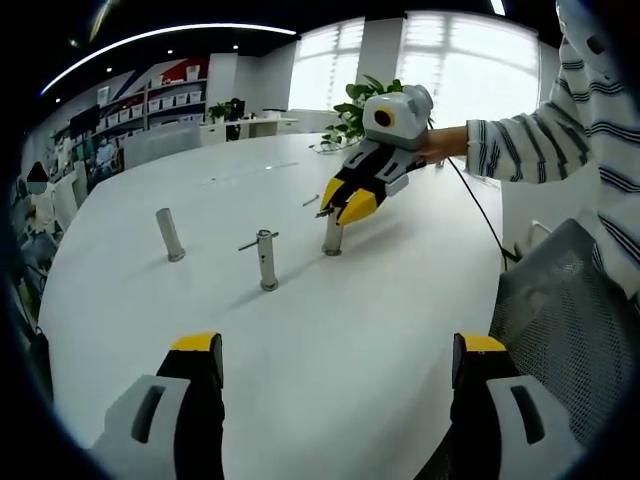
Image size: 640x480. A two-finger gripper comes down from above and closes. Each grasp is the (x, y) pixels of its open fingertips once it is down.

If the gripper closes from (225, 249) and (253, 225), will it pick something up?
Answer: No

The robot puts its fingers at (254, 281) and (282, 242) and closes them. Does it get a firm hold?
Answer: Yes

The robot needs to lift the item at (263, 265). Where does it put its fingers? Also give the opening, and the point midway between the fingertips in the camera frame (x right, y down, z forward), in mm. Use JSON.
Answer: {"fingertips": [[254, 249], [282, 271]], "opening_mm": 43, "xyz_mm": [-62, 14, 190]}

